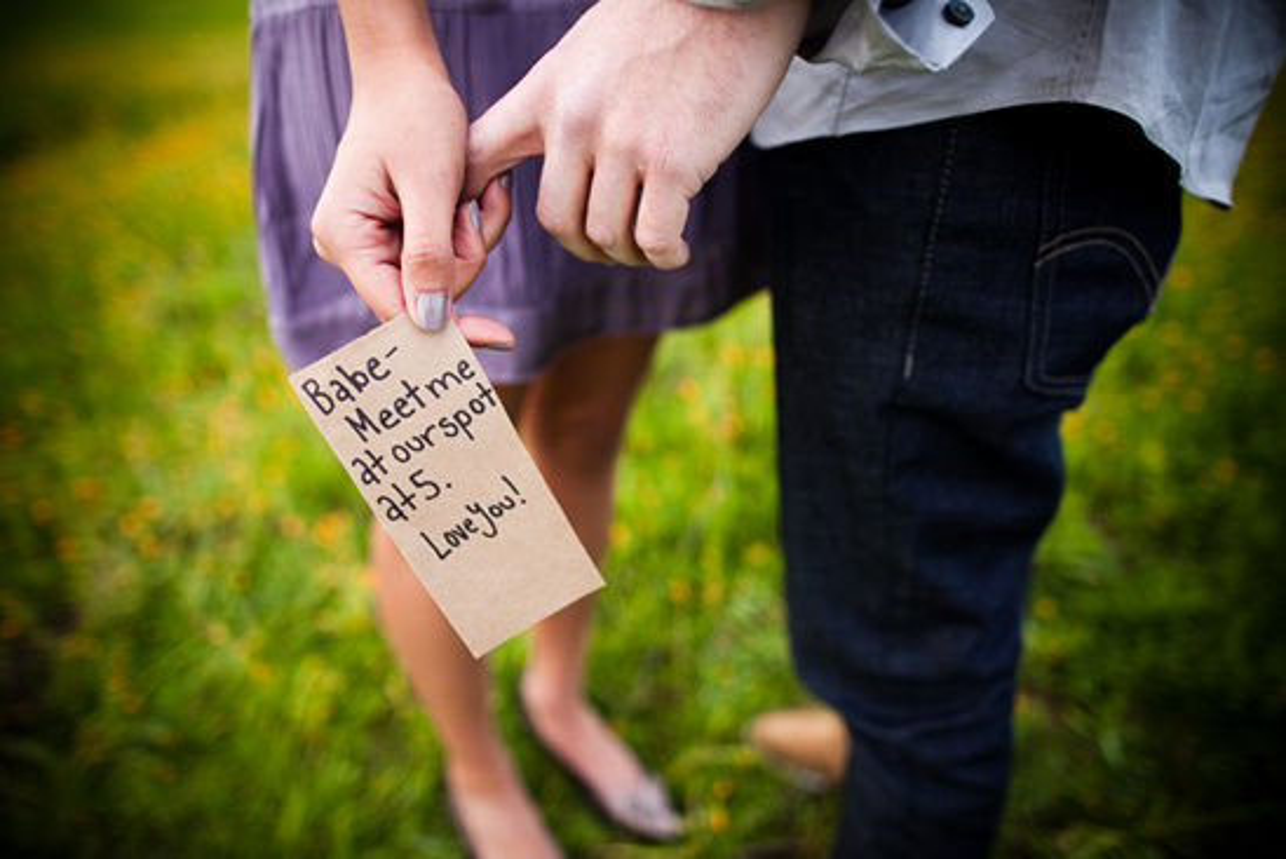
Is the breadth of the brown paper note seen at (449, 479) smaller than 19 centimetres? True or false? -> True.
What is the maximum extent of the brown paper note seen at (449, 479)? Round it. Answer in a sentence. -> The longest visible dimension of the brown paper note seen at (449, 479) is 16 centimetres.
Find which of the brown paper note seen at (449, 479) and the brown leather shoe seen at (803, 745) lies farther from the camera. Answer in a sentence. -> In terms of distance to the camera, between the brown paper note seen at (449, 479) and the brown leather shoe seen at (803, 745) the larger belongs to the brown leather shoe.
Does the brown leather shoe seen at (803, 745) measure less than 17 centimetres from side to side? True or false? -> True.
